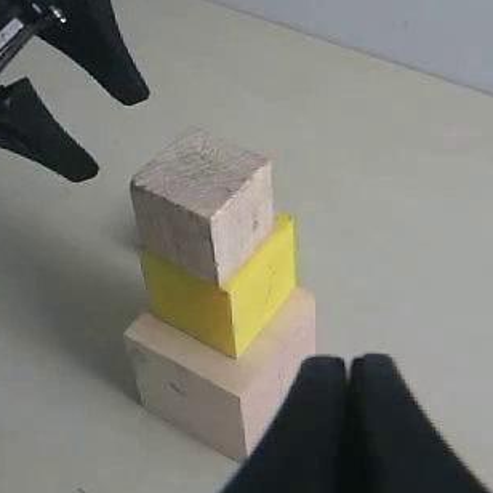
Do you know how wide the small wood cube @ (204,194) is in cm? -> 7.2
Estimate depth: the yellow cube @ (229,314). I need it in cm. -> 40.6
Checking: how far is the small wood cube @ (204,194) from the yellow cube @ (229,314) in cm? -> 7.1
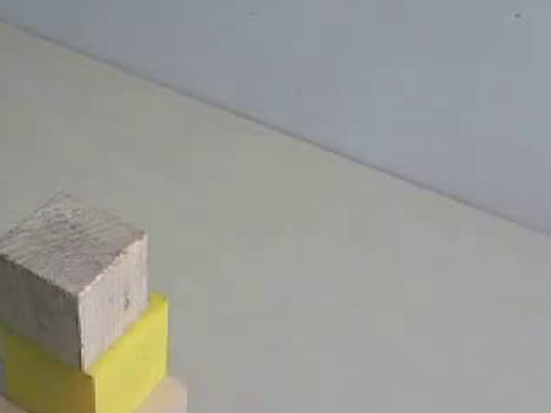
Estimate depth: the small wood cube @ (71,263). I need it in cm. -> 37.1
Checking: how far is the small wood cube @ (71,263) from the yellow cube @ (90,403) in cm? -> 7.5
